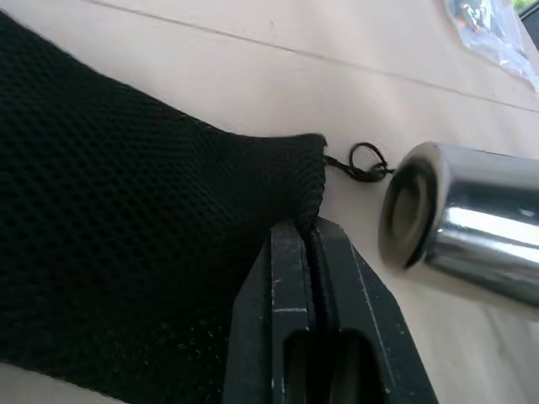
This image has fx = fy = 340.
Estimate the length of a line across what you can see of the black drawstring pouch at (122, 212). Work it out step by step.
Real size ≈ 8.5 cm
Opposite edges: (59, 377), (165, 104)
Apparent size = √((165 − 59)² + (377 − 104)²) = 293 px
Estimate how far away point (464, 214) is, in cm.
10.4
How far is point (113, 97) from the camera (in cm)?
10.3
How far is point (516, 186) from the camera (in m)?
0.106
